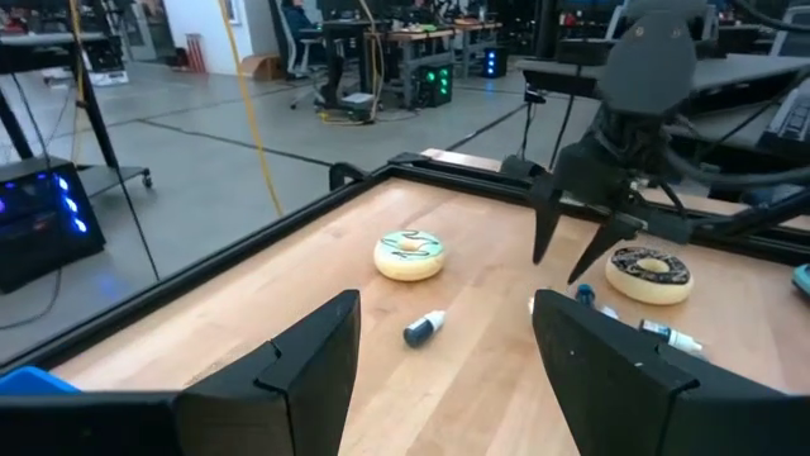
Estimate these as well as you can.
Q: After mirroring the image left-to-right, would the brown-iced donut sit to the left or right of the small dark bottle @ 423,328?
A: left
Q: If someone wants to set a spoon beside the brown-iced donut on the same side as the gripper, which side, right or left, in the camera's view should they use?
A: left
